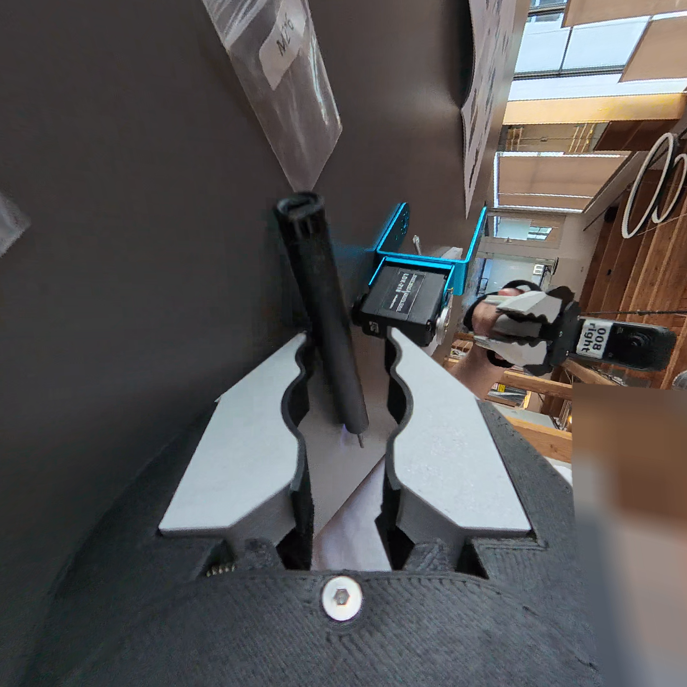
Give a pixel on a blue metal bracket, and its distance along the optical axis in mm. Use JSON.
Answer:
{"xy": [458, 276], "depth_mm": 206}

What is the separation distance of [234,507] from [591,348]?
0.415m

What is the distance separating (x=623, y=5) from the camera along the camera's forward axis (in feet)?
12.225

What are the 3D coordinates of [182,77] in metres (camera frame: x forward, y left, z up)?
(0.080, 0.036, 0.059)

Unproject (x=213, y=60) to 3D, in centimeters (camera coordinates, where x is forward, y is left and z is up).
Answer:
(8.6, 3.1, 6.7)

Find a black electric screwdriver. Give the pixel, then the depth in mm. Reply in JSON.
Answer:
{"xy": [320, 310], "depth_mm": 134}

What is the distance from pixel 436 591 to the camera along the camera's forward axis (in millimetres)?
48

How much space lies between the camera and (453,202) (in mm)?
400

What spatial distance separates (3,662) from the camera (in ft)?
0.219

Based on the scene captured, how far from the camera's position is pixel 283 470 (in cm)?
7.3

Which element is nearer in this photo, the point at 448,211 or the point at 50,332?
the point at 50,332

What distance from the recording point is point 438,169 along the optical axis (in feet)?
1.005

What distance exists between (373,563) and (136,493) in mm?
232

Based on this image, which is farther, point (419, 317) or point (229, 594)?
point (419, 317)

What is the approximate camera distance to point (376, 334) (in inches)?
7.39

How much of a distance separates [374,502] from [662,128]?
7.212 meters

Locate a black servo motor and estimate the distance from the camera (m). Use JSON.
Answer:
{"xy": [402, 303], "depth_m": 0.180}

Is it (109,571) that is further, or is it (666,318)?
(666,318)

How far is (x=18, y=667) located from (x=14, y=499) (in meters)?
0.040

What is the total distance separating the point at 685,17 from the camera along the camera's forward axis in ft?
12.220

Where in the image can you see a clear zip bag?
[280,75]
